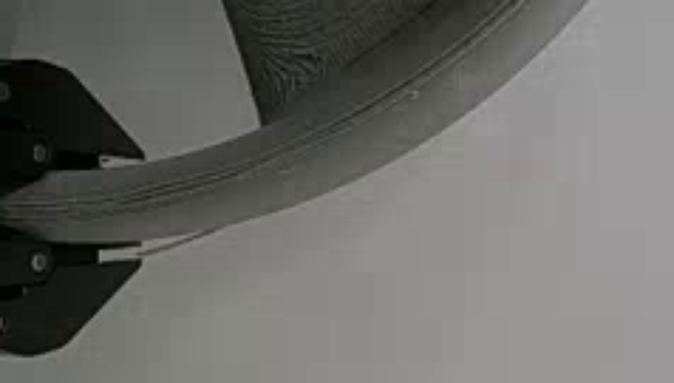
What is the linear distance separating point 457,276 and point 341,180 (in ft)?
0.340

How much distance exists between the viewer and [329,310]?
213 millimetres

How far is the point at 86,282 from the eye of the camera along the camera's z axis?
0.128 metres

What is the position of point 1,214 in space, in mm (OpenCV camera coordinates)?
(-63, 4, 121)

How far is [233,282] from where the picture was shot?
0.724 feet

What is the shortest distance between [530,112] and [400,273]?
70mm

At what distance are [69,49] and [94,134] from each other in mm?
116

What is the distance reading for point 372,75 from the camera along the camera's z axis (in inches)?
4.18

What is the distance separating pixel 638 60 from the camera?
19.4 cm

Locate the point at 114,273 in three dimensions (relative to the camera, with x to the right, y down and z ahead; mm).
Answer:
(-47, 18, 134)

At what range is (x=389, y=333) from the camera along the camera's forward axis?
20.8cm

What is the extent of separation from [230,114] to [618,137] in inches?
5.24

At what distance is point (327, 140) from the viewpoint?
0.352ft

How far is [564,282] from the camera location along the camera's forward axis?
0.196m

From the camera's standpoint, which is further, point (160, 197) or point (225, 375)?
point (225, 375)

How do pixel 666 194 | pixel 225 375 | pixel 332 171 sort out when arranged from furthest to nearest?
1. pixel 225 375
2. pixel 666 194
3. pixel 332 171

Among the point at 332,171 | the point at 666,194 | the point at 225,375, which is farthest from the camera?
the point at 225,375

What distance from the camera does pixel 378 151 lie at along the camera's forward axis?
0.111 metres

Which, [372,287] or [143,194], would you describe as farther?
[372,287]

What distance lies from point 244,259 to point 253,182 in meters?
0.113

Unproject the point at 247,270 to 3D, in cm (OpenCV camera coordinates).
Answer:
(-3.1, 2.8, 22.0)
